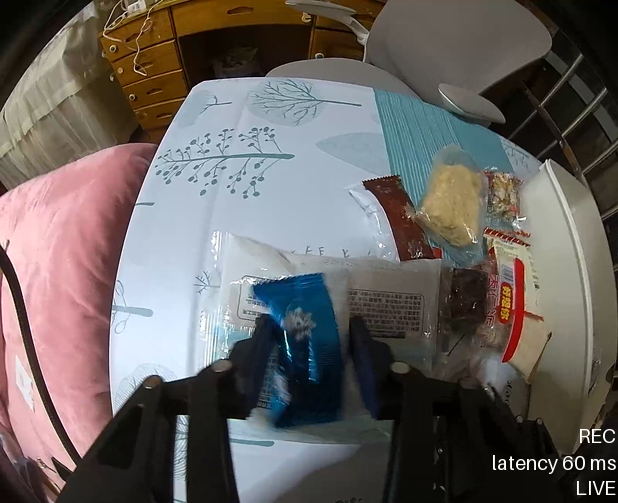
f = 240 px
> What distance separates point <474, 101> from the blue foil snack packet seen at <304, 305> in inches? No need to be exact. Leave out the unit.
16
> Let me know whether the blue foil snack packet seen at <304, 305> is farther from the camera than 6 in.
No
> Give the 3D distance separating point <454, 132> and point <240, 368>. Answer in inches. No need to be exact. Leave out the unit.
13
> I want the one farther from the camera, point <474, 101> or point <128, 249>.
point <474, 101>
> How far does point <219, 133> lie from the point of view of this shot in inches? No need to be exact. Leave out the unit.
8
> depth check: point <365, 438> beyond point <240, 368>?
Yes
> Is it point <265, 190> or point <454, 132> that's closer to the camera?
point <265, 190>
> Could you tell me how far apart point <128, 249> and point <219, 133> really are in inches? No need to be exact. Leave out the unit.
5
